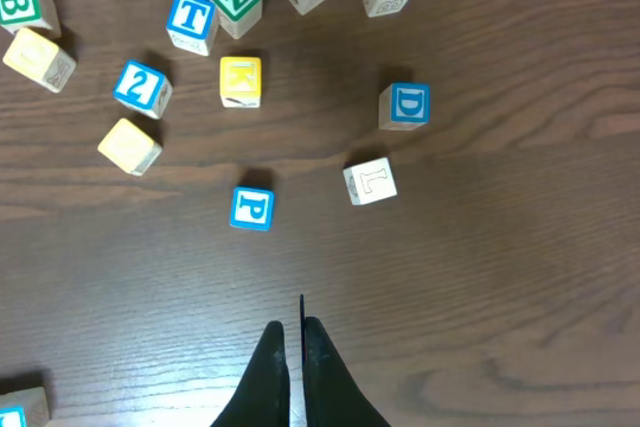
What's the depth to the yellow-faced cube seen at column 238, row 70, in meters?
Around 0.288 m.
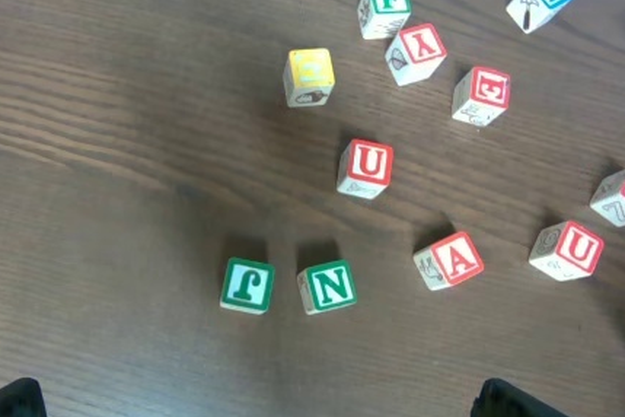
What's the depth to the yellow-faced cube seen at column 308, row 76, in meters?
Around 0.346 m.
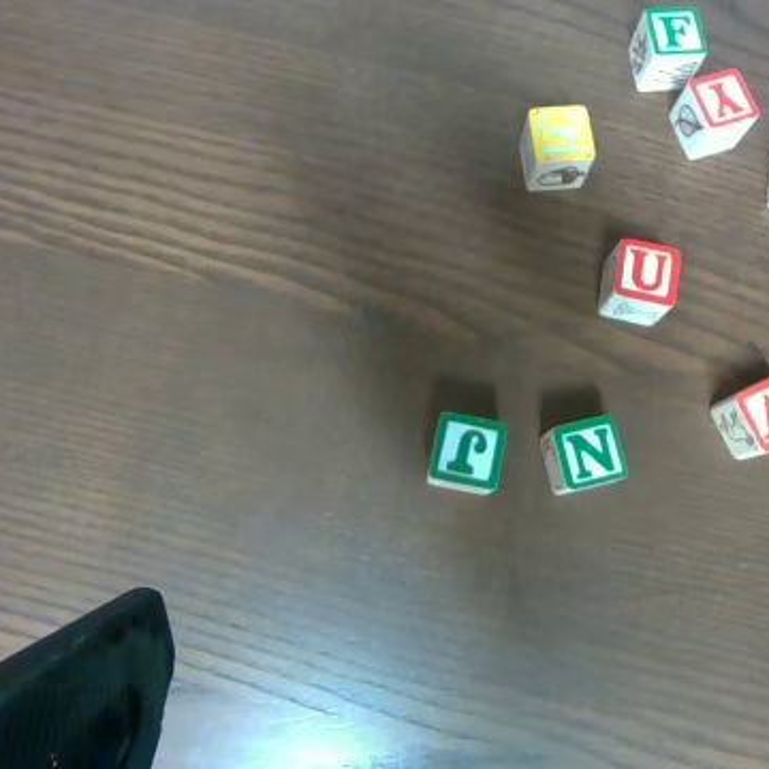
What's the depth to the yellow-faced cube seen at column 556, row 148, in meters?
Around 0.346 m.
